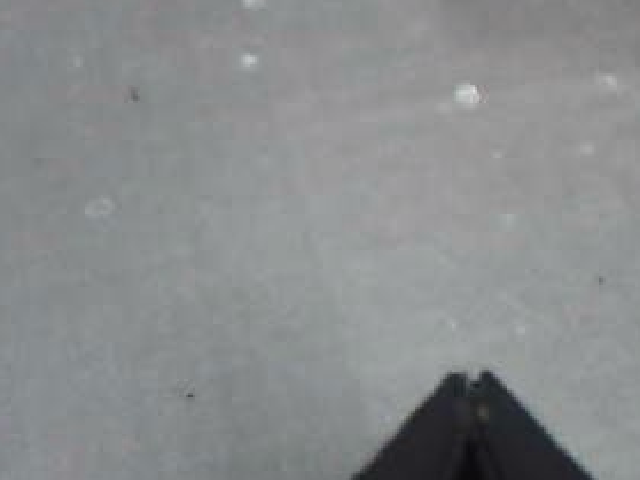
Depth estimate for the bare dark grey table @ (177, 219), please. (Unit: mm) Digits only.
603
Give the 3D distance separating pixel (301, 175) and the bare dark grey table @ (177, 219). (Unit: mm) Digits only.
74
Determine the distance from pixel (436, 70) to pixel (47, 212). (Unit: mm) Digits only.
253
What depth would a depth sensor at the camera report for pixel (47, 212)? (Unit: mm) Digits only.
617
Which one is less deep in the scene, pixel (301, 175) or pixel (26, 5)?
pixel (301, 175)
